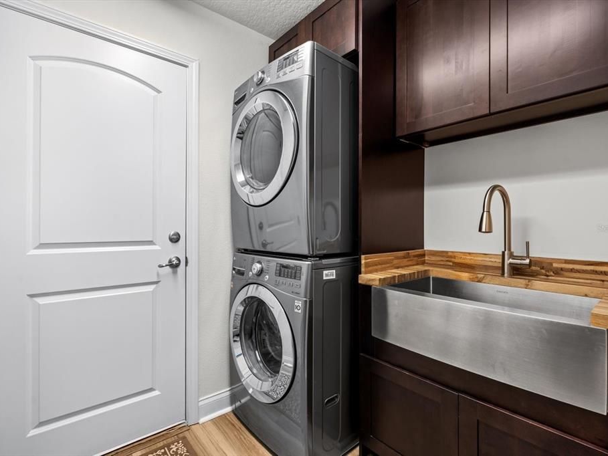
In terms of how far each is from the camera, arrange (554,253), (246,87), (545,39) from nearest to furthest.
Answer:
(545,39), (554,253), (246,87)

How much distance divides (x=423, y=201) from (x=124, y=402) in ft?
6.75

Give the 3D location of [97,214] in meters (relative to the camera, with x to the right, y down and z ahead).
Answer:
(-1.04, -0.07, 1.53)

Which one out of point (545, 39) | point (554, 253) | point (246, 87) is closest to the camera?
point (545, 39)

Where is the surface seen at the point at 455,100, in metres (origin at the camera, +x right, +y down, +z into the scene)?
(0.70, -0.59, 1.46)

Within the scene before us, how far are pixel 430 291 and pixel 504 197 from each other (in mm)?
627

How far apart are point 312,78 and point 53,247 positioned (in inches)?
56.9

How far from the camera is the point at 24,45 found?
135 cm

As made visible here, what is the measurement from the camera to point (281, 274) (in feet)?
4.99

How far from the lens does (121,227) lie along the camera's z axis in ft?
5.26

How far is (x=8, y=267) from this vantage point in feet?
4.36

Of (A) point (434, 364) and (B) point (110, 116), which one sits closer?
(A) point (434, 364)

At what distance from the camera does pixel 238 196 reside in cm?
182

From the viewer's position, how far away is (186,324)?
1.82 metres

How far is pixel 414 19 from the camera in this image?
160cm

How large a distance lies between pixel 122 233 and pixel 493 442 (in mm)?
1830

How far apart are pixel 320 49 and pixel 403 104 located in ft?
1.73

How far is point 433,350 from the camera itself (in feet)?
4.01

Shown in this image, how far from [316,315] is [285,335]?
185 millimetres

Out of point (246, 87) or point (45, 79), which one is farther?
point (246, 87)

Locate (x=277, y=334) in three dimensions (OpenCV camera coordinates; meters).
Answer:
(-0.14, 0.57, 1.64)

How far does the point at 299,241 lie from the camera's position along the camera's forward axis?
1457mm

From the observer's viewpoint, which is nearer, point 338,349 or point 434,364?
point 434,364
